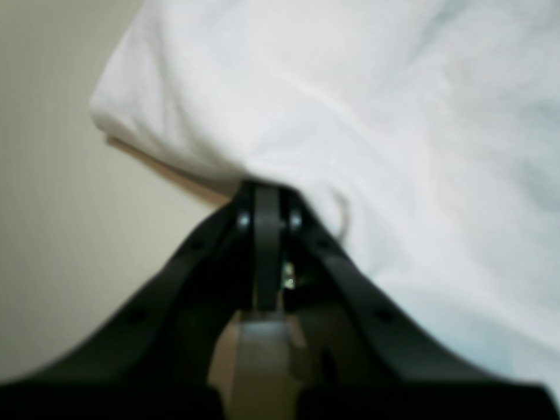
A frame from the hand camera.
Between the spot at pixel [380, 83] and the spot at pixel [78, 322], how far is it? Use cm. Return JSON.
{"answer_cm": 17.5}
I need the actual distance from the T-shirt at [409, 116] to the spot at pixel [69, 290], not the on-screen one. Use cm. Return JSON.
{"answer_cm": 17.4}
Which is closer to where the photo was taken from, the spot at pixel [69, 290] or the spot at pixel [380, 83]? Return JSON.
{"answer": "spot at pixel [380, 83]"}
